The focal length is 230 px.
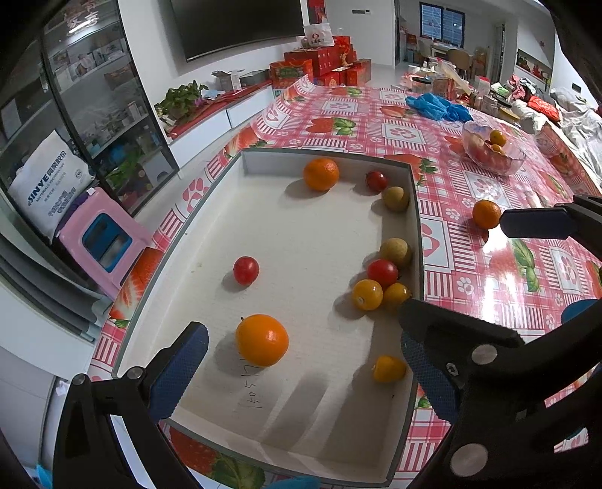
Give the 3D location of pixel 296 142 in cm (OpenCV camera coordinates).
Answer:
(-1.1, -18.3, 34.0)

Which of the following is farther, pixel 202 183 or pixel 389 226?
pixel 202 183

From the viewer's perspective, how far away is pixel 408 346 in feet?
0.257

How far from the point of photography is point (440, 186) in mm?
254

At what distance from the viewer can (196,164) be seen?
138.8cm

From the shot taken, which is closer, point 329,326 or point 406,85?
point 329,326

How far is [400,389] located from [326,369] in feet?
0.179

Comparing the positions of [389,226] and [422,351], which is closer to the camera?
[422,351]

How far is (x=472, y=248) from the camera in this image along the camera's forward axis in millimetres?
198

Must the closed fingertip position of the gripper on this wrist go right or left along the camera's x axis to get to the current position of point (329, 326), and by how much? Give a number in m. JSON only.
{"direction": "right", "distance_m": 0.020}

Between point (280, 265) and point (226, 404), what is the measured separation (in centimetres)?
12.6

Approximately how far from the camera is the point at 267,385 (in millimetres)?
147

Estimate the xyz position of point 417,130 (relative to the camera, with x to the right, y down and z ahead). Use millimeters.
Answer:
(214, -238, 351)

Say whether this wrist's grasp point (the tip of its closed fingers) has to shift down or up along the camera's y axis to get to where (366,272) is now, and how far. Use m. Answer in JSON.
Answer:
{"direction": "up", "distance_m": 0.022}

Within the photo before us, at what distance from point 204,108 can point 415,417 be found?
1.872 meters

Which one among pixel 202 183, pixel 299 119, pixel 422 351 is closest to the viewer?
pixel 422 351

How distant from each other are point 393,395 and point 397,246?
0.116 m

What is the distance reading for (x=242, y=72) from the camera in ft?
5.173

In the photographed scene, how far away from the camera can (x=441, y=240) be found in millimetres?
209

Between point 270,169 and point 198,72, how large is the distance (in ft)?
5.922

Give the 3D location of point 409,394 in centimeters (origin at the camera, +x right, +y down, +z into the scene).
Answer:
(6.6, 8.5, 11.6)

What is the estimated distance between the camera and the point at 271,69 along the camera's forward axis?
1541 millimetres

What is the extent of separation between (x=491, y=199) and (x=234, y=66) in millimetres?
2226

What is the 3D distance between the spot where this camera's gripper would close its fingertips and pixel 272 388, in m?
0.064

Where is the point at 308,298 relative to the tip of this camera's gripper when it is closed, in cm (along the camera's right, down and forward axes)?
(0.4, -0.2, 5.5)

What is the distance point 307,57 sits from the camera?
59.45 inches

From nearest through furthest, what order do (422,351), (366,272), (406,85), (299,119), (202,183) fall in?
(422,351), (366,272), (202,183), (299,119), (406,85)
